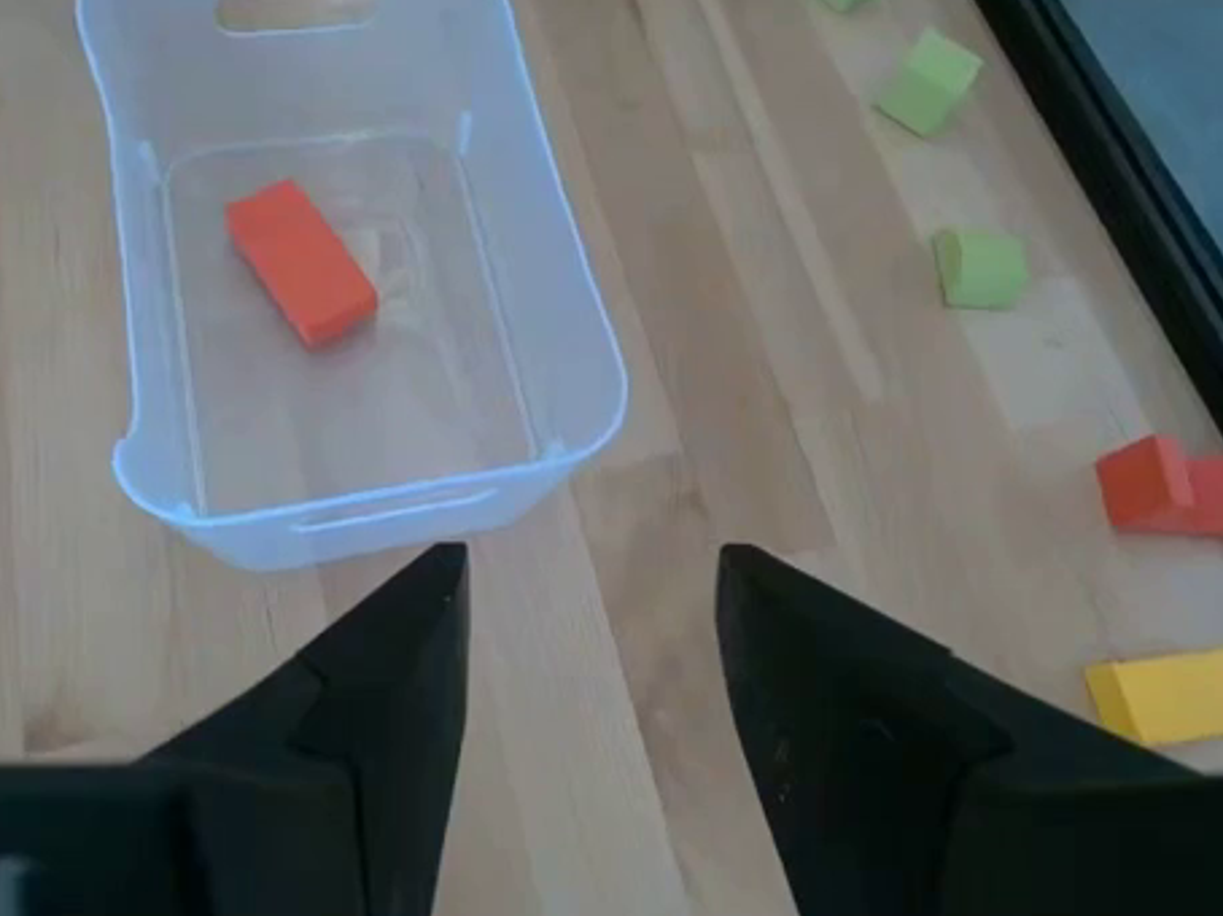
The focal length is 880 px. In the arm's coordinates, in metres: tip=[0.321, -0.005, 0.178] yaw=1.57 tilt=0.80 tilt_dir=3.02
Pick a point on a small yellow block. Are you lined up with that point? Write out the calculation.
Small yellow block: pixel (1175, 696)
Going straight down, the gripper lands at: (471, 763)
Error right in the picture ~ 0.253 m
Error up in the picture ~ 0.024 m
Picture right, in the arm's axes = (cos(yaw), sin(yaw)) = (cos(1.57), sin(1.57)) = (0.001, 1.000)
Picture up, in the arm's axes = (-sin(yaw), cos(yaw)) = (-1.000, 0.001)
Move = error right * picture right + error up * picture up = 0.253 * (0.001, 1.000) + 0.024 * (-1.000, 0.001) = (-0.024, 0.253) m
Goal = tip + move = (0.321, -0.005) + (-0.024, 0.253) = (0.297, 0.248) m
Length of the move = sqrt((-0.024)**2 + 0.253**2) = 0.254 m
Lined up (within 0.02 m)? 0.254 >= 0.02, so no
